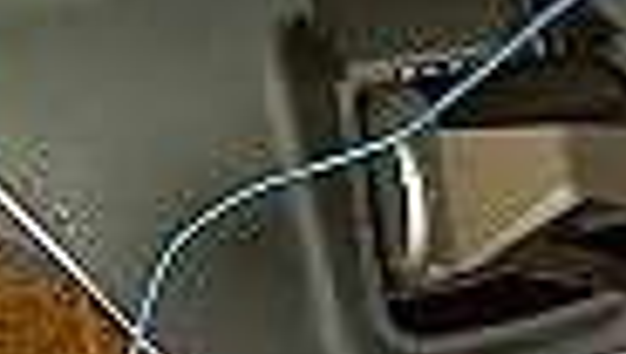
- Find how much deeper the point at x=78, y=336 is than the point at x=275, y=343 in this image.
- 28.6 cm
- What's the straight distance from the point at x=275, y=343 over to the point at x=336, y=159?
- 12.8 cm
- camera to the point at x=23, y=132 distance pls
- 36.8 cm
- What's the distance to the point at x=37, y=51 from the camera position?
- 37.1 cm
